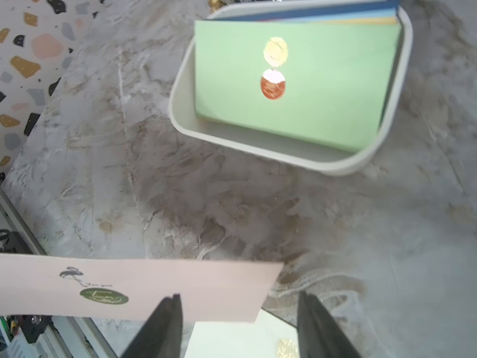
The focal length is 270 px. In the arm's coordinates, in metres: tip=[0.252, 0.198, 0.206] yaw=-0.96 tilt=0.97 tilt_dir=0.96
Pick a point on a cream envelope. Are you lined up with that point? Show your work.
Cream envelope: at (11, 284)
Where the gripper would land, going straight down: (333, 293)
Gap right in the image ≈ -0.149 m
Gap up in the image ≈ 0.005 m
Image right, in the arm's axes = (cos(yaw), sin(yaw)) = (cos(-0.96), sin(-0.96)) = (0.574, -0.819)
Image up, in the arm's axes = (-sin(yaw), cos(yaw)) = (0.819, 0.574)
Move = gap right × image right + gap up × image up = -0.149 × (0.574, -0.819) + 0.005 × (0.819, 0.574) = (-0.081, 0.125) m
Target = tip + move = (0.252, 0.198) + (-0.081, 0.125) = (0.171, 0.323) m
Length of the move = √((-0.081)² + 0.125²) = 0.149 m
Lined up (within 0.02 m)? 0.149 ≥ 0.02, so no
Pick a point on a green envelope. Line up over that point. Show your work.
Green envelope: at (290, 79)
Where the gripper would land, going straight down: (333, 293)
Gap right in the image ≈ -0.010 m
Gap up in the image ≈ 0.188 m
Image right, in the arm's axes = (cos(yaw), sin(yaw)) = (cos(-0.96), sin(-0.96)) = (0.574, -0.819)
Image up, in the arm's axes = (-sin(yaw), cos(yaw)) = (0.819, 0.574)
Move = gap right × image right + gap up × image up = -0.010 × (0.574, -0.819) + 0.188 × (0.819, 0.574) = (0.148, 0.116) m
Target = tip + move = (0.252, 0.198) + (0.148, 0.116) = (0.400, 0.314) m
Length of the move = √(0.148² + 0.116²) = 0.188 m
Lined up already (within 0.02 m)? 0.188 ≥ 0.02, so no
